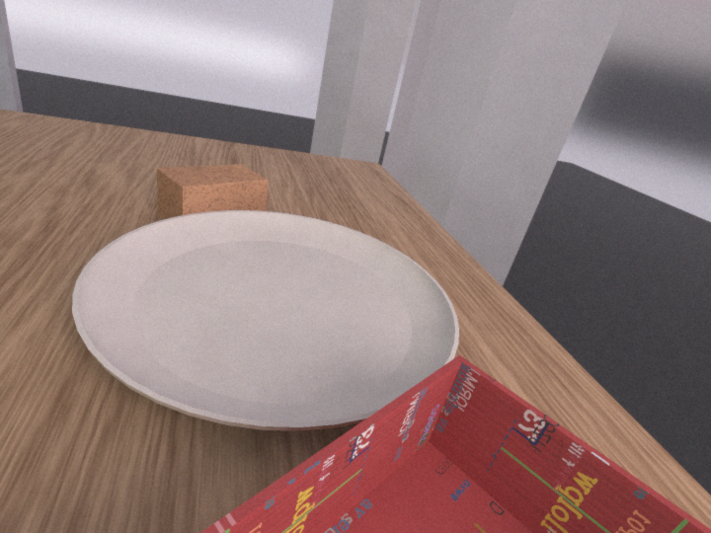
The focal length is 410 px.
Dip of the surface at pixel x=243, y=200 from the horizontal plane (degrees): 90
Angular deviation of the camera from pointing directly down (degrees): 62
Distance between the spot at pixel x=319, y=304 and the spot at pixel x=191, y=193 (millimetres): 128
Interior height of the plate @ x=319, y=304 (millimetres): 14
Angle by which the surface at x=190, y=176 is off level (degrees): 0
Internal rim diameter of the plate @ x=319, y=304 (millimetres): 205
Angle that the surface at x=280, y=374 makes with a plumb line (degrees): 90
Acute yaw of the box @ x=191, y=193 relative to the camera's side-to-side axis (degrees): 46
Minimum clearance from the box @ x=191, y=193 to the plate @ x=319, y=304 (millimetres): 4
